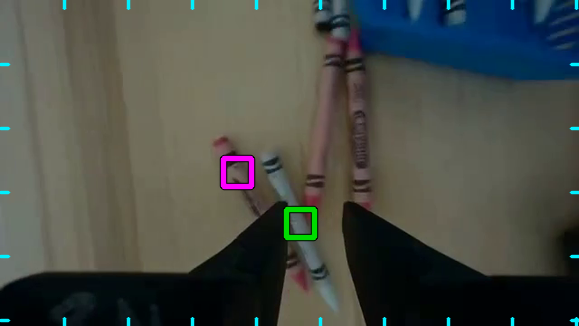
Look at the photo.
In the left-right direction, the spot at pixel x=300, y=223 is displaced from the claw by 0.6 cm left.
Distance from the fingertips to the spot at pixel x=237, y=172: 5.9 cm.
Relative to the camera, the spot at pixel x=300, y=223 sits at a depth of 15.4 cm.
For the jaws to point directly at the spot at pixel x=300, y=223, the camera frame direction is down.
